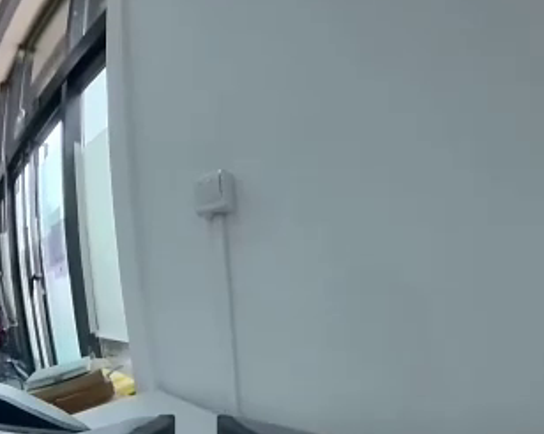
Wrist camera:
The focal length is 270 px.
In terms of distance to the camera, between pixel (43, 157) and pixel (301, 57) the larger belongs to pixel (43, 157).
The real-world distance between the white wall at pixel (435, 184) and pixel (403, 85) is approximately 178 millimeters.
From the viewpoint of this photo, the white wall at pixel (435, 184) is 432 millimeters away.
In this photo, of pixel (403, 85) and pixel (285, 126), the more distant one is pixel (285, 126).
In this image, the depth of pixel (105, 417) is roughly 435 millimeters.
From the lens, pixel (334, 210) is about 495 millimeters away.
